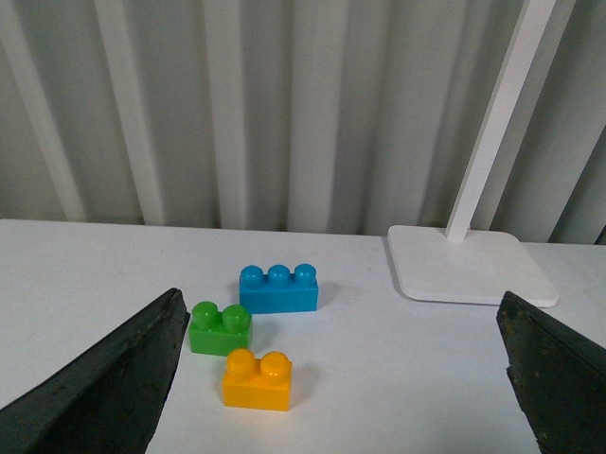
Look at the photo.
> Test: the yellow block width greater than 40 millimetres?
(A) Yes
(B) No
(A)
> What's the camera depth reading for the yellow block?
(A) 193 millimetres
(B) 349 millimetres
(B)
